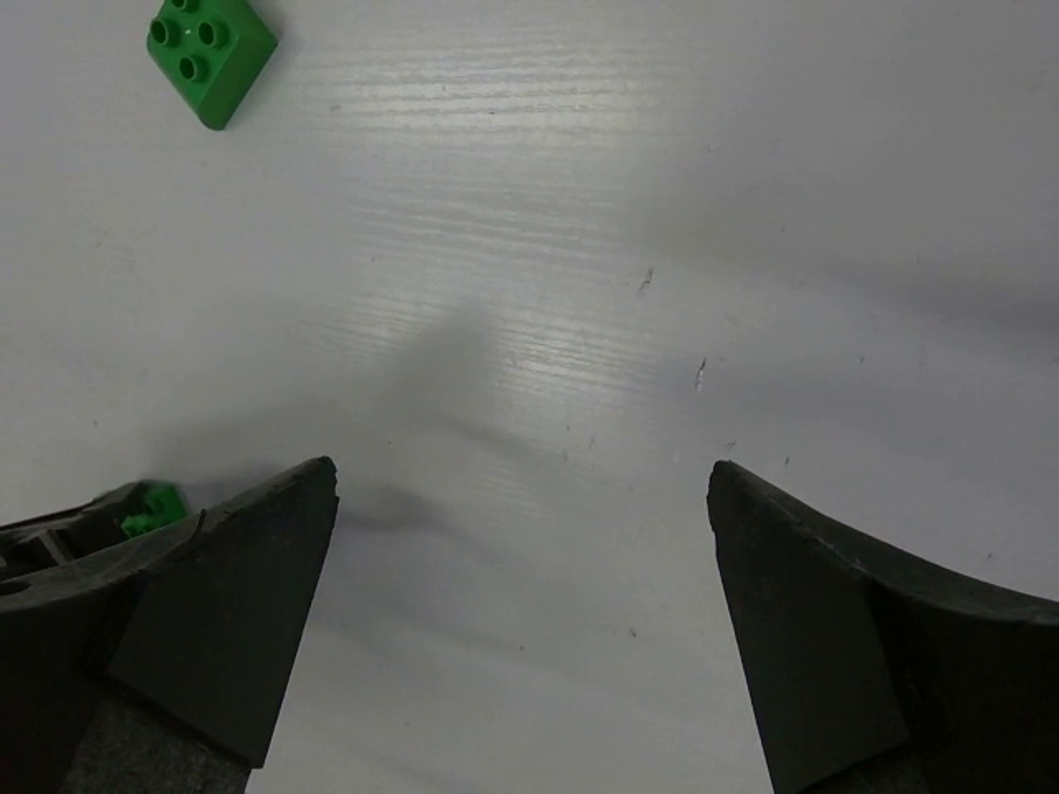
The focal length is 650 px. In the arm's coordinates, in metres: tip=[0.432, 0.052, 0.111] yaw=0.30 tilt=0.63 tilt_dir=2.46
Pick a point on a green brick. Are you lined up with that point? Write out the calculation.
Green brick: at (210, 45)
Spot straight below the gripper: (631, 358)
Gap right in the picture ≈ -0.149 m
Gap up in the picture ≈ 0.105 m
Picture right, in the arm's axes = (cos(yaw), sin(yaw)) = (cos(0.30), sin(0.30)) = (0.955, 0.296)
Picture up, in the arm's axes = (-sin(yaw), cos(yaw)) = (-0.296, 0.955)
Move = gap right · picture right + gap up · picture up = -0.149 · (0.955, 0.296) + 0.105 · (-0.296, 0.955) = (-0.173, 0.056) m
Target = tip + move = (0.432, 0.052) + (-0.173, 0.056) = (0.259, 0.108) m
Distance to move = √((-0.173)² + 0.056²) = 0.182 m
Lined up (within 0.02 m)? 0.182 ≥ 0.02, so no
